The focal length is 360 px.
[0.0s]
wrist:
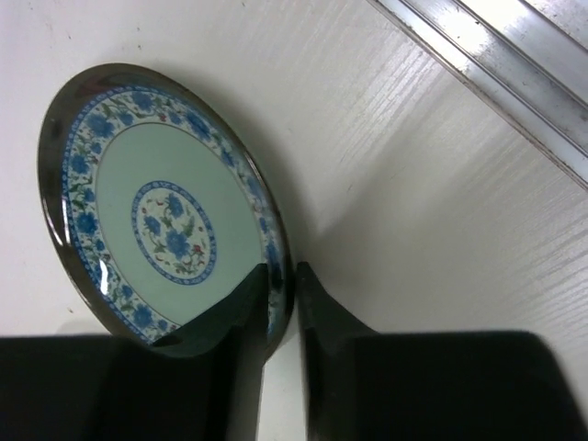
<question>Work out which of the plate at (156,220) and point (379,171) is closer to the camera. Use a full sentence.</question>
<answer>In the depth comparison of the plate at (156,220) and point (379,171), the closer one is point (379,171).</answer>
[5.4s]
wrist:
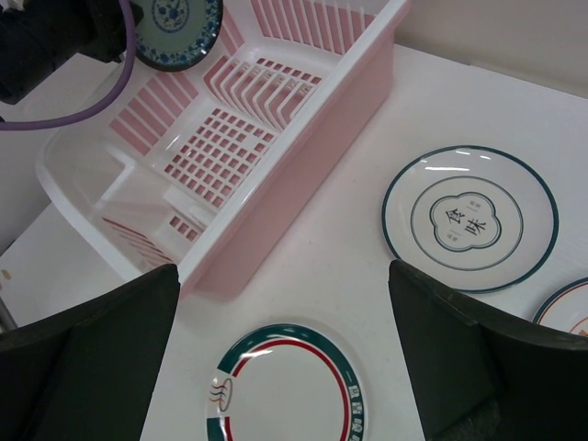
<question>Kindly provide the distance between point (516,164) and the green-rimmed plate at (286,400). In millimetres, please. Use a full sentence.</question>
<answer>distance from point (516,164) to the green-rimmed plate at (286,400) is roughly 365 mm</answer>
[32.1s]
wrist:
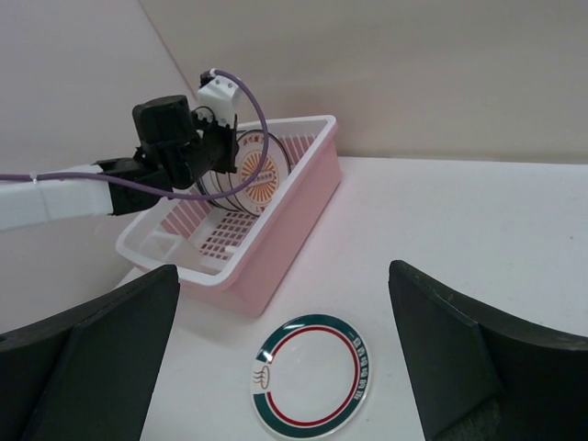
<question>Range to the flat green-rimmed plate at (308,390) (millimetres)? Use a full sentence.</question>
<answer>From the viewpoint of this photo, the flat green-rimmed plate at (308,390) is 501 mm away.</answer>
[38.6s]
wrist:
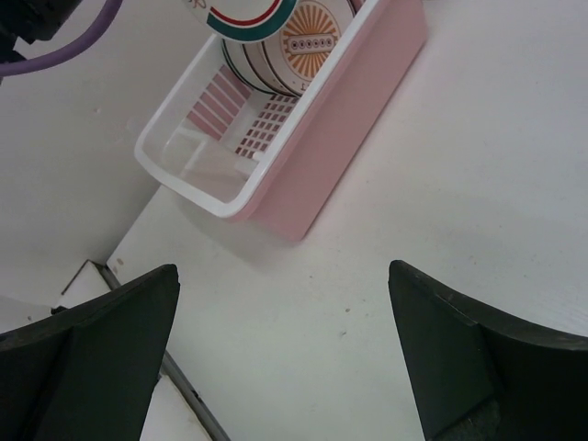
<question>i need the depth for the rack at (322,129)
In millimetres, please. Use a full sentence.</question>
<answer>The rack at (322,129) has a depth from the camera of 429 mm.</answer>
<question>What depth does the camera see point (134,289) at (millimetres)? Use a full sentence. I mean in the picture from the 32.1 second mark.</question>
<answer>The camera is separated from point (134,289) by 112 mm.</answer>
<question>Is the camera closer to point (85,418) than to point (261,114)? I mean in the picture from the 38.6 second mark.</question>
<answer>yes</answer>
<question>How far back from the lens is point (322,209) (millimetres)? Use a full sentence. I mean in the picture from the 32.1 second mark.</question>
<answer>The camera depth at point (322,209) is 743 mm.</answer>
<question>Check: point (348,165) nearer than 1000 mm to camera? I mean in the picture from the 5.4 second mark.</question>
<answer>yes</answer>
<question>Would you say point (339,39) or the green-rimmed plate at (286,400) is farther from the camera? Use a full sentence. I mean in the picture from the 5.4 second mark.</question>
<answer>In terms of distance to the camera, between point (339,39) and the green-rimmed plate at (286,400) the larger belongs to point (339,39).</answer>
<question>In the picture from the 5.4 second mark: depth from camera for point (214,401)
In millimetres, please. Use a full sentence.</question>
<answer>Looking through the camera, point (214,401) is about 405 mm away.</answer>
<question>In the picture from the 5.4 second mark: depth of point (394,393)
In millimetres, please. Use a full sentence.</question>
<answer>Point (394,393) appears at a camera distance of 364 mm.</answer>
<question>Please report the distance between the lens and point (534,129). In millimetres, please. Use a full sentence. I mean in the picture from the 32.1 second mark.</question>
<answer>The range from the camera to point (534,129) is 620 mm.</answer>
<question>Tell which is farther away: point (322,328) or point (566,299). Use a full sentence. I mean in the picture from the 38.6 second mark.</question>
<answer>Of point (322,328) and point (566,299), the more remote from the camera is point (322,328).</answer>
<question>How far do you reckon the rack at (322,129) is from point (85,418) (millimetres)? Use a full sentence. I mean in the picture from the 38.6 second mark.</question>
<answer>The distance of the rack at (322,129) from point (85,418) is about 387 mm.</answer>
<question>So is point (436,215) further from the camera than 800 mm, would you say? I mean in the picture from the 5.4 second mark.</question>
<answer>no</answer>
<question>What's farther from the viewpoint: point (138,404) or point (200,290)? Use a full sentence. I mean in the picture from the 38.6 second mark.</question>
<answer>Between point (200,290) and point (138,404), the one that lies farther from the camera is point (200,290).</answer>
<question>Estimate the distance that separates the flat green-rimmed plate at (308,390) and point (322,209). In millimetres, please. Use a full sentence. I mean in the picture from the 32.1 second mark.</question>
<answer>The distance of the flat green-rimmed plate at (308,390) from point (322,209) is about 357 mm.</answer>
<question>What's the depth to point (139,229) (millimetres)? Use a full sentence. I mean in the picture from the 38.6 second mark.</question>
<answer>The photo places point (139,229) at a depth of 744 mm.</answer>
